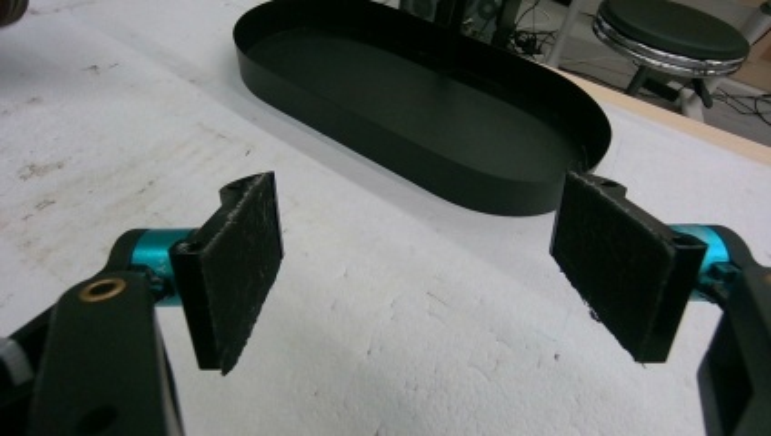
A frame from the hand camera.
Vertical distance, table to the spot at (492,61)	2.1 centimeters
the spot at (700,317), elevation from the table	0.0 centimeters
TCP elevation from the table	8.4 centimeters
